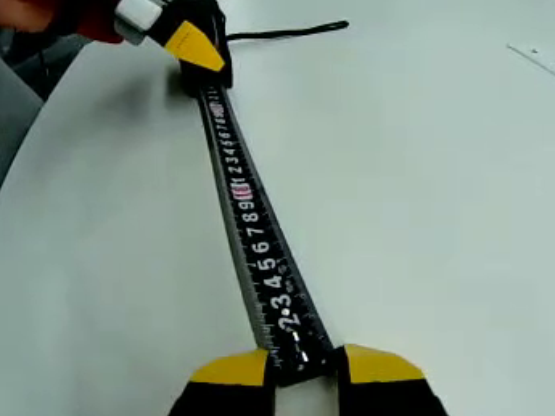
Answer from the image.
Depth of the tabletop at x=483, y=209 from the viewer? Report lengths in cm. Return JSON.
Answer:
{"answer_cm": 16.6}
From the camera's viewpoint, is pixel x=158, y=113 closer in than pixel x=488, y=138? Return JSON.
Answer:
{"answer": false}
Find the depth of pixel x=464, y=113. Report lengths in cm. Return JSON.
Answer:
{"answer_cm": 22.7}
